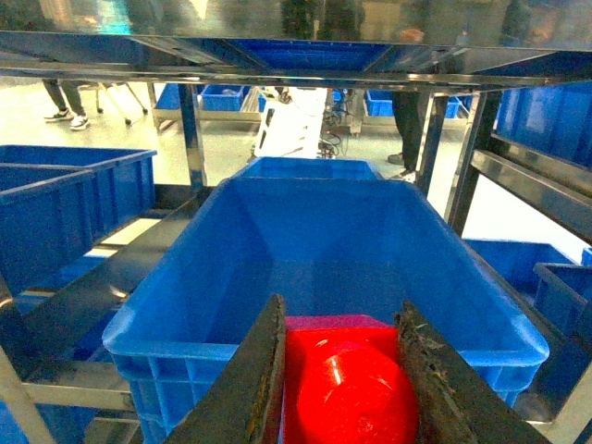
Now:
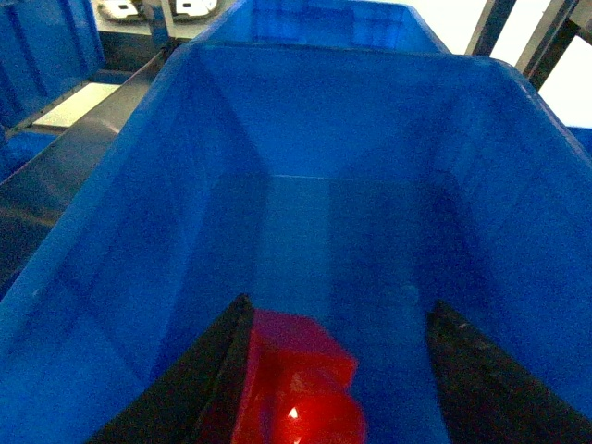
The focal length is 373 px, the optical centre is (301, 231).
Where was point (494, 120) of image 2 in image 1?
[407, 213]
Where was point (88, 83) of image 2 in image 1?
[139, 218]
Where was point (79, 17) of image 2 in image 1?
[144, 175]
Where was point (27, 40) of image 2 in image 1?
[115, 188]
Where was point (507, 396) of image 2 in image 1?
on the gripper
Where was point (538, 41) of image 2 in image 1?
[458, 179]
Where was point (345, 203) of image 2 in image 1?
[324, 274]
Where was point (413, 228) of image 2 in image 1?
[370, 286]
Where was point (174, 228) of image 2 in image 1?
[216, 273]
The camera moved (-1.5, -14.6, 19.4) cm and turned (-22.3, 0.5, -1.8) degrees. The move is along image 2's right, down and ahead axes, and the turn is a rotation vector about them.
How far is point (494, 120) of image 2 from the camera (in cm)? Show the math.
In image 1: (407, 213)
Lens distortion: small
Without the rotation = (407, 213) rotated by (22.3, -0.5, 1.8) degrees = (417, 61)
Shift in x = 417 - 494 = -77 px
Pixels from centre = 417 - 301 = 116 px
Depth = (focal length * move right - pixels from centre * move ahead) / shift = (373 * (-1.5) - 116 * 19.4) / (-77) = (-559.5 - 2250.4) / (-77) = -2809.9 / (-77) = 36.5 cm
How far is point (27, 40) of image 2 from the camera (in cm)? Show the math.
In image 1: (115, 188)
Lens distortion: small
Without the rotation = (115, 188) rotated by (22.3, -0.5, 1.8) degrees = (89, 17)
Shift in x = 89 - 27 = 62 px
Pixels from centre = 89 - 301 = -212 px
Depth = (focal length * move right - pixels from centre * move ahead) / shift = (373 * (-1.5) - (-212) * 19.4) / 62 = (-559.5 - (-4112.8)) / 62 = 3553.3 / 62 = 57.3 cm
